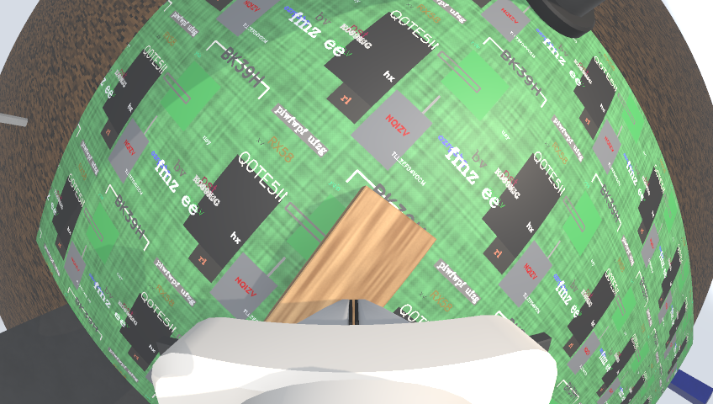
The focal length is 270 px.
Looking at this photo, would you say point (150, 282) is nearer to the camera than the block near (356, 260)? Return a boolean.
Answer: False
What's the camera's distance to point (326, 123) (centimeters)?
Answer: Point (326, 123) sits about 17.4 cm away.
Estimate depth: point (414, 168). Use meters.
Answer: It's roughly 0.176 m from the lens.
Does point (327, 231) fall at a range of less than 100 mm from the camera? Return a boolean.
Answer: False
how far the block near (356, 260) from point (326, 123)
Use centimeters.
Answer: About 9.3 cm apart.
